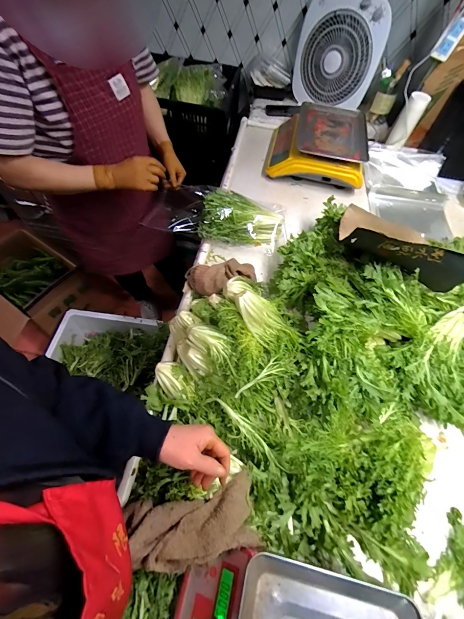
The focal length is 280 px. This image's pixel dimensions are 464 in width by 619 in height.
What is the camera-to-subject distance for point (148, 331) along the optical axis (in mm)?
1278

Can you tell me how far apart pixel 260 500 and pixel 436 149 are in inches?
49.18

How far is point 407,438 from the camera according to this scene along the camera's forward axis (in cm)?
51.7

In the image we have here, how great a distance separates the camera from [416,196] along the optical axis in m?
0.978

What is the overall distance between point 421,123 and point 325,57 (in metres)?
0.444

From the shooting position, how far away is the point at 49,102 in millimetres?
616

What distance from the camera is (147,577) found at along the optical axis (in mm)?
442

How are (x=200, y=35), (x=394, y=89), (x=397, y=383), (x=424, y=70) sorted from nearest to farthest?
(x=397, y=383)
(x=424, y=70)
(x=394, y=89)
(x=200, y=35)

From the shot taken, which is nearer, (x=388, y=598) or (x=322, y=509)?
(x=388, y=598)

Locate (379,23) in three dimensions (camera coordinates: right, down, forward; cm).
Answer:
(49.7, -96.4, 94.1)

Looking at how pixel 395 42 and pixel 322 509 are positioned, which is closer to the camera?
pixel 322 509

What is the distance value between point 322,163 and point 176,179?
0.485m

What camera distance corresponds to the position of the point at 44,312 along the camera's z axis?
123.9 cm

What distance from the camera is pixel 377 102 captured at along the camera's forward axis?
1108 millimetres

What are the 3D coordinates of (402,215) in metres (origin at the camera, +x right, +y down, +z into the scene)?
(0.610, -0.338, 1.001)

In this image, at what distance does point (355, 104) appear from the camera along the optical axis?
110.5 centimetres

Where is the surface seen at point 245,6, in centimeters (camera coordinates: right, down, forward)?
(5.5, -119.5, 110.0)

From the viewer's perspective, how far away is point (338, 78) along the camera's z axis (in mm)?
1085

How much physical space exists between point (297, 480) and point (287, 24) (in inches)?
62.62

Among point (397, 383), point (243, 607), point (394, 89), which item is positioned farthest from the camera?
point (394, 89)

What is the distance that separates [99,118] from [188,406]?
704 millimetres

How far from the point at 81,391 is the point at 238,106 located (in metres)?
1.437

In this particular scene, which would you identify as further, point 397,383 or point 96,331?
point 96,331
